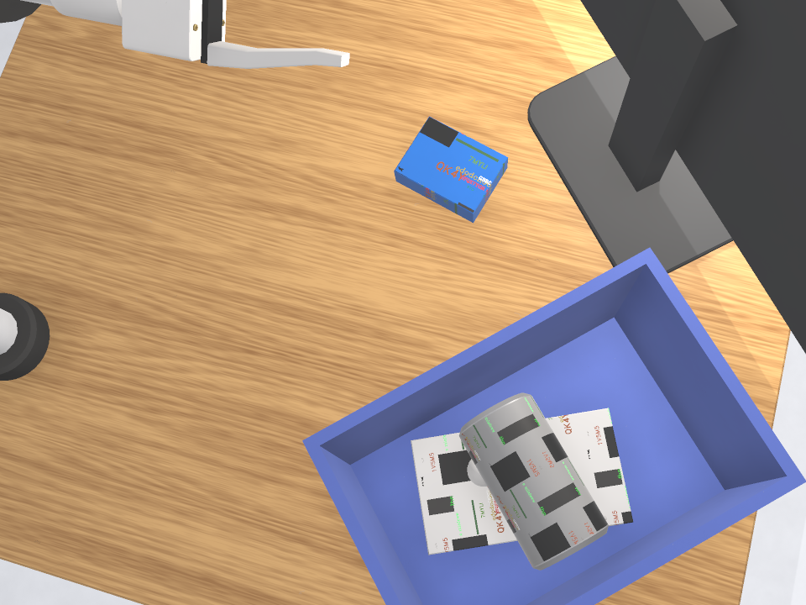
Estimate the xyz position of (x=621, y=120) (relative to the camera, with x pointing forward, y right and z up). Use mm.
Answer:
(817, 198, 164)

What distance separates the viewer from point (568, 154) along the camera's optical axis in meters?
0.88

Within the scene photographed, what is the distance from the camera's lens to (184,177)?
92.0cm

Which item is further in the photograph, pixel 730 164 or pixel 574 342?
pixel 574 342

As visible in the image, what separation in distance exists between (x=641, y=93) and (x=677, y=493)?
348 mm

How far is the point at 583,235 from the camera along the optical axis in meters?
0.87

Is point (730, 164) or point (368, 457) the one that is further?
point (368, 457)

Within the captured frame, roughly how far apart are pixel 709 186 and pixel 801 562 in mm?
960

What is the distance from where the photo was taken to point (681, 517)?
0.78 metres

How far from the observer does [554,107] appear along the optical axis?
89.7 centimetres

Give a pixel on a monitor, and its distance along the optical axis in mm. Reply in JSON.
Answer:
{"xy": [703, 110], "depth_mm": 716}

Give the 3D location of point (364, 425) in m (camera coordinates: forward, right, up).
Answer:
(0.689, -0.029, -0.094)

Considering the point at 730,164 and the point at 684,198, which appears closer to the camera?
the point at 730,164

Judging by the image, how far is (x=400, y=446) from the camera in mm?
829

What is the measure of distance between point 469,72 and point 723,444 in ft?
1.45

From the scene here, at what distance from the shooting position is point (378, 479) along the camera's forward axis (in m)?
0.82

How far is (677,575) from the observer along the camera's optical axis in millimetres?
785

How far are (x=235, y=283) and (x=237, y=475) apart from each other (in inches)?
7.29
